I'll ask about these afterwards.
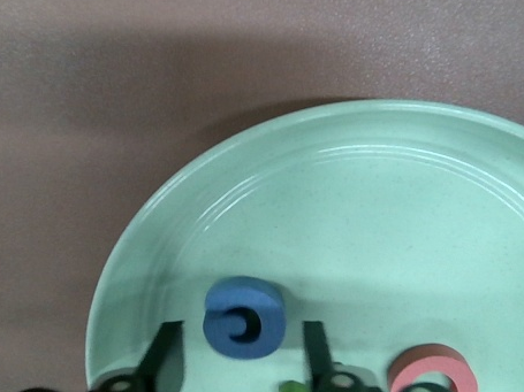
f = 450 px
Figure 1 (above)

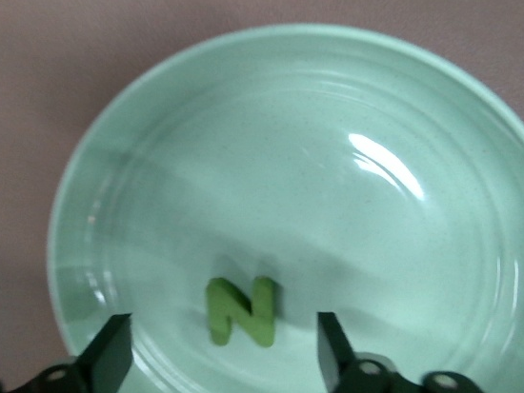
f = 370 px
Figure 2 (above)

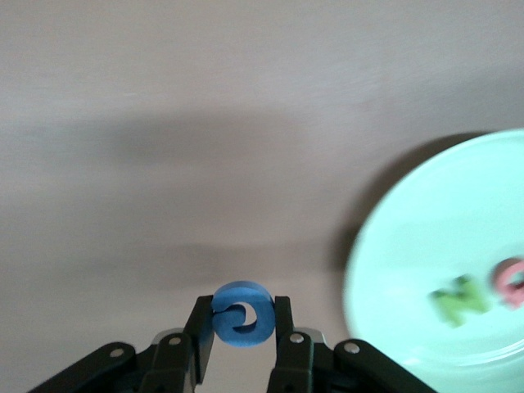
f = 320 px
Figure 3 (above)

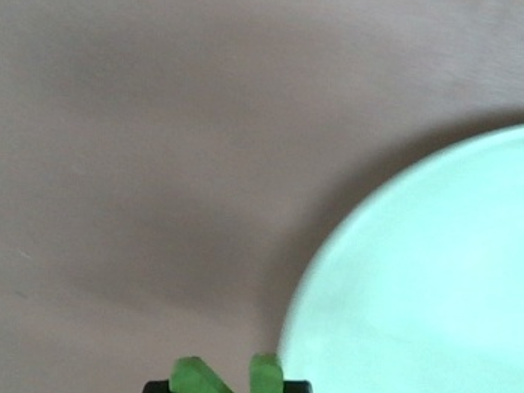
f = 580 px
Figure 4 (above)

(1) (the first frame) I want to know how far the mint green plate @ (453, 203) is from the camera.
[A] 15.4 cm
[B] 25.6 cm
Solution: A
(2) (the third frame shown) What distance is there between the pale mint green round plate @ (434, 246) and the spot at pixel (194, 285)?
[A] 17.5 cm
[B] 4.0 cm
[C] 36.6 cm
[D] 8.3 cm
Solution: A
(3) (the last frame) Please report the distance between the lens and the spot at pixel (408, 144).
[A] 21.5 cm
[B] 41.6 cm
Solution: A
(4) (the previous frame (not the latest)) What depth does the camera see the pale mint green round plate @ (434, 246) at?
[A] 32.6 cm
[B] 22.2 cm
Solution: B
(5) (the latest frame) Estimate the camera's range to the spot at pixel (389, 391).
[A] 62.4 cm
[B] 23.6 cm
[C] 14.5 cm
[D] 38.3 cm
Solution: B
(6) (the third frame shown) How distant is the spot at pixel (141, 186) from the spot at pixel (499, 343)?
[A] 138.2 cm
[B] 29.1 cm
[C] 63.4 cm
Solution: B
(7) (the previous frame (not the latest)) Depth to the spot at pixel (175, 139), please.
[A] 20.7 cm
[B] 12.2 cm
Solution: A
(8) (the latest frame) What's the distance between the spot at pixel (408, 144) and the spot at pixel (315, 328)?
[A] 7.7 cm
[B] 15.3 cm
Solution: A
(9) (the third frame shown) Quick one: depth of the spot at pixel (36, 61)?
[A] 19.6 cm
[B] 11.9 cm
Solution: A
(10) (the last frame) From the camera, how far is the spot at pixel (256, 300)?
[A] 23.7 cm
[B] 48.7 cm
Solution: A
